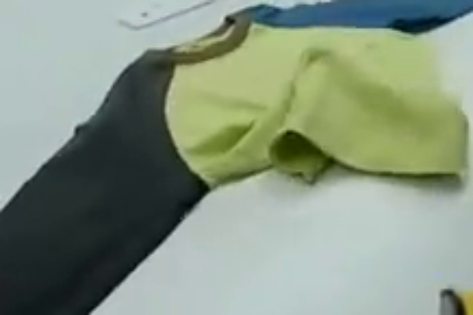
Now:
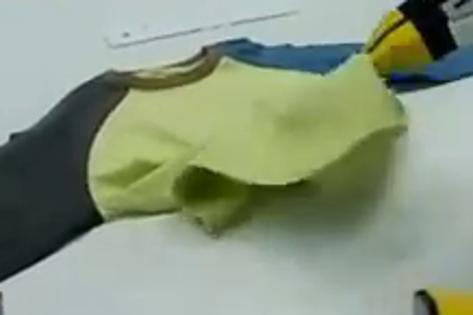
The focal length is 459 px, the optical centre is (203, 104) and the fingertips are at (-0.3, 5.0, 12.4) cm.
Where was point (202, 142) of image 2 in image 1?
[280, 102]
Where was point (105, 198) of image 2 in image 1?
[205, 167]
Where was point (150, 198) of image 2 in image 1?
[251, 159]
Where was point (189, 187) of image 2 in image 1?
[280, 146]
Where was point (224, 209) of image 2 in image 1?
[316, 160]
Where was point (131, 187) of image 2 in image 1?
[231, 152]
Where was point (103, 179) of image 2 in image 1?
[194, 151]
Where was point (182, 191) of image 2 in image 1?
[276, 149]
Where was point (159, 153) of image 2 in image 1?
[241, 118]
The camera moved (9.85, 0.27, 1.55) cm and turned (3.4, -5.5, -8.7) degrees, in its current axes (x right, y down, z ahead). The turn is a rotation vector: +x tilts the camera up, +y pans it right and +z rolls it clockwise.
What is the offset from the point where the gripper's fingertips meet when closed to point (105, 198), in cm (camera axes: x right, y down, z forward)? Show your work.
Same point in image 1: (205, 167)
Lens distortion: small
With the camera's turn undone = (205, 167) rotated by (-3.4, 5.5, 8.7) degrees = (237, 198)
Shift in x = 237 − 105 = 132 px
Pixels from centre = 237 − 203 = 34 px
Depth = (focal length × move right − pixels from centre × move ahead) / shift = (459 × 9.85 − 34 × 1.55) / 132 = (4521.15 − 52.7) / 132 = 4468.45 / 132 = 33.9 cm
Right of the camera ≈ -7.5 cm
Down from the camera ≈ 7.2 cm
From the fingertips = (right, down, depth) − fingertips = (-7.5, 7.2, 33.9) − (-0.3, 5.0, 12.4) = (-7.2, 2.2, 21.5) cm
Between the fingers? no
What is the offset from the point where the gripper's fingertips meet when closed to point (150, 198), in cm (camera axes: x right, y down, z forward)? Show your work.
Same point in image 1: (251, 159)
Lens distortion: small
With the camera's turn undone = (251, 159) rotated by (-3.4, 5.5, 8.7) degrees = (285, 198)
Shift in x = 285 − 150 = 135 px
Pixels from centre = 285 − 203 = 82 px
Depth = (focal length × move right − pixels from centre × move ahead) / shift = (459 × 9.85 − 82 × 1.55) / 135 = (4521.15 − 127.1) / 135 = 4394.05 / 135 = 32.5 cm
Right of the camera ≈ -3.8 cm
Down from the camera ≈ 6.8 cm
From the fingertips = (right, down, depth) − fingertips = (-3.8, 6.8, 32.5) − (-0.3, 5.0, 12.4) = (-3.5, 1.8, 20.1) cm
Between the fingers? no
